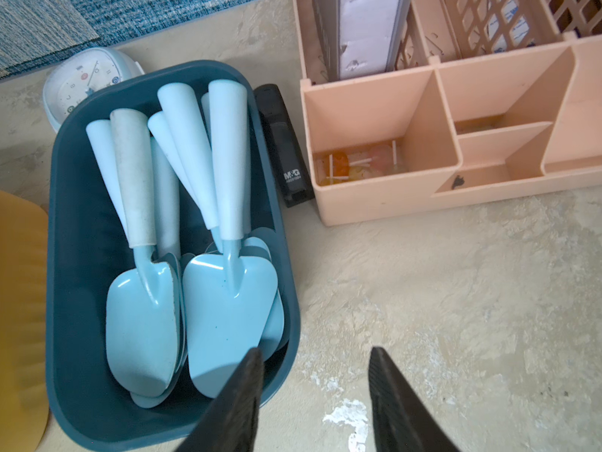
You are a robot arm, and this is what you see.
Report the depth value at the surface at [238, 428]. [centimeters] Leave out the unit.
7.0
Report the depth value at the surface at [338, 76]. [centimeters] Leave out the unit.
20.5
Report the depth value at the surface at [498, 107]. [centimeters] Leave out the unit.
19.1
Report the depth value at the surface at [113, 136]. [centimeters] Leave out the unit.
20.8
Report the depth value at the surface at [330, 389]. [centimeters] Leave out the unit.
20.4
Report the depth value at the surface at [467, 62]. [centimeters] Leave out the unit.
14.7
